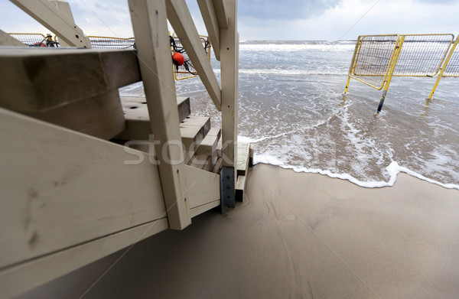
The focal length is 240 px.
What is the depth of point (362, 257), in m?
2.527
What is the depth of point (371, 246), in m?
2.625
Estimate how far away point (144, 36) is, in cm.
142.4
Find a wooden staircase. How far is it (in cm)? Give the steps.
Pixel: (191, 138)
Endpoints: (122, 108), (248, 167)
Size in pixels = √((248 − 122)² + (167 − 108)²) = 139 px
True size ≈ 130.4 cm
Distance from the camera = focal length × true size ÷ size in pixels = 240 × 130.4 ÷ 139 = 225.2 cm
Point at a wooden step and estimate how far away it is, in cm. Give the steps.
Pixel: (142, 116)
Endpoints: (115, 137), (189, 103)
Size in pixels = √((189 − 115)² + (137 − 103)²) = 81 px
True size ≈ 59.8 cm
Distance from the camera = focal length × true size ÷ size in pixels = 240 × 59.8 ÷ 81 = 177.2 cm
